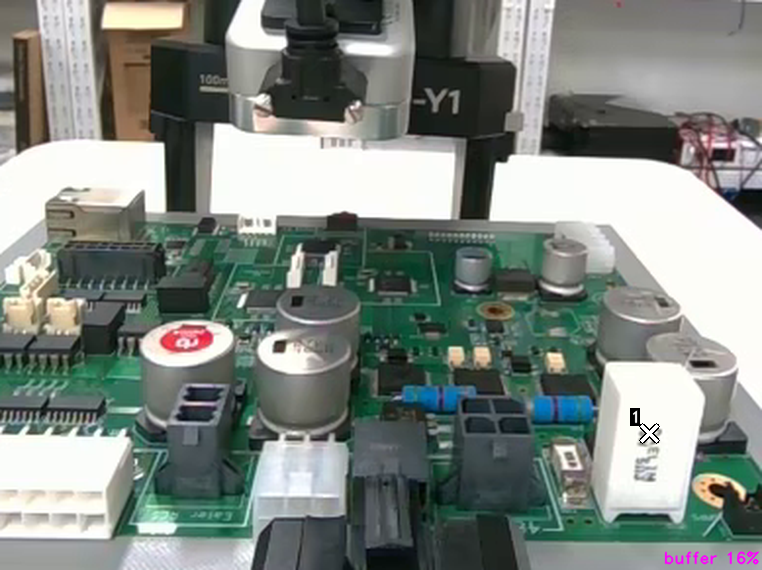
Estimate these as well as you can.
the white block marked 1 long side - 1.1 inches
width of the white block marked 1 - 0.7 inches
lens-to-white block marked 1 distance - 5.5 inches
